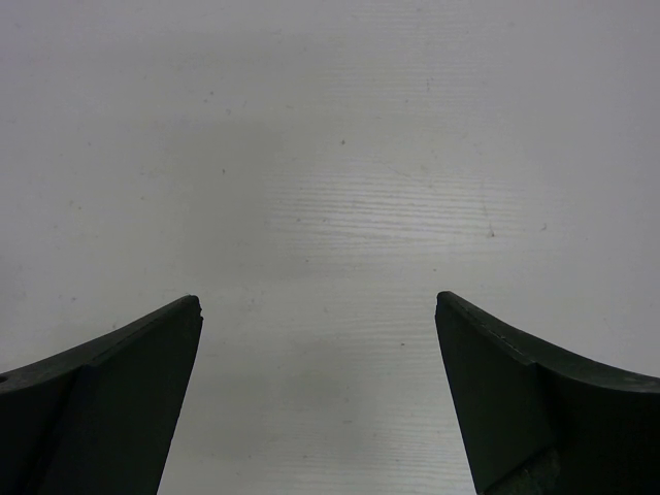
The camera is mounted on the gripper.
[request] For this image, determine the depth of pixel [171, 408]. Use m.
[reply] 0.123 m.
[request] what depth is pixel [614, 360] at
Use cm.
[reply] 27.7 cm.
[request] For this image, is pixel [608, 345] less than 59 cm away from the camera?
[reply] Yes.
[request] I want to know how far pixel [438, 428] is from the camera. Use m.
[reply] 0.272 m.
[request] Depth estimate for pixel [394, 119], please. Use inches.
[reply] 11.5 in.
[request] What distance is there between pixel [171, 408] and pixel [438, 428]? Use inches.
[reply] 8.1 in.
